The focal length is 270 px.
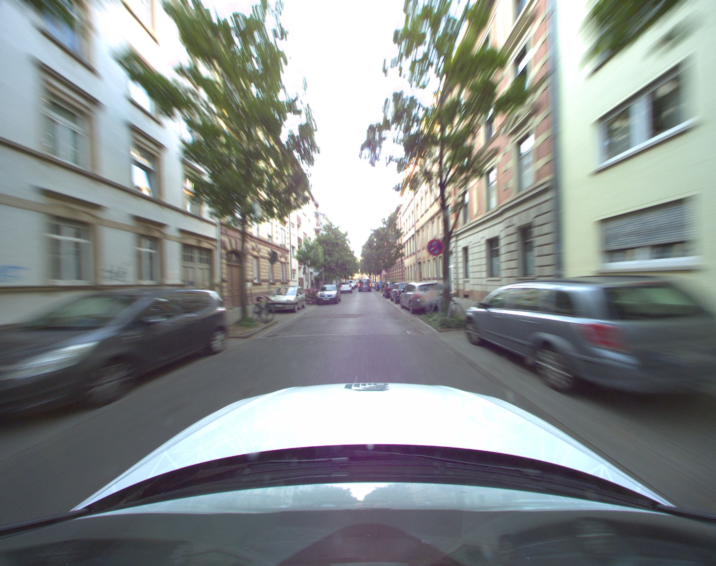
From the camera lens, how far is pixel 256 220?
12816 millimetres

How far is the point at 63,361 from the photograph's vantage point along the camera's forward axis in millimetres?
3395

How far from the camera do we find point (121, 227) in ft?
30.1

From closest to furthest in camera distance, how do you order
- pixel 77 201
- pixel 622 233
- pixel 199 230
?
pixel 622 233
pixel 77 201
pixel 199 230

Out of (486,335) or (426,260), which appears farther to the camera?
(426,260)

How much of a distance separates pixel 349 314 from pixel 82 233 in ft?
32.1

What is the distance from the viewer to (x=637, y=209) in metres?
6.64

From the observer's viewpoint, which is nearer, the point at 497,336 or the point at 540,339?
the point at 540,339

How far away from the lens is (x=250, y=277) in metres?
19.2

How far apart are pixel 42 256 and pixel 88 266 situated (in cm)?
138

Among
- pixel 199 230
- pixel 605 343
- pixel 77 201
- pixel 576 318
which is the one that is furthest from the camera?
pixel 199 230

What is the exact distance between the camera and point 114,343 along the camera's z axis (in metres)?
3.78

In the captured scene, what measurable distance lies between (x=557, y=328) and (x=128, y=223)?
12685 mm

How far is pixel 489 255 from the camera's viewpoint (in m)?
14.6

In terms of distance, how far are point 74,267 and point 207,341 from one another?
235 inches

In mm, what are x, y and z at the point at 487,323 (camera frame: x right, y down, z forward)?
(2525, 842, 5453)

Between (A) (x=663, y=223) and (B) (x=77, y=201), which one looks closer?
(A) (x=663, y=223)

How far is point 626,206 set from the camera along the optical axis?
267 inches

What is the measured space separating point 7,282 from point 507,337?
35.9ft

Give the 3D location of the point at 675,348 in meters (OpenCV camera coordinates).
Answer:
(3.31, 0.71, 2.84)

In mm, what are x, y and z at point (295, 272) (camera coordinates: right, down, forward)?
(-8287, -1134, 32928)

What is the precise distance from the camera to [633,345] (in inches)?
114

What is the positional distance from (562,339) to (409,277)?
36.1 metres
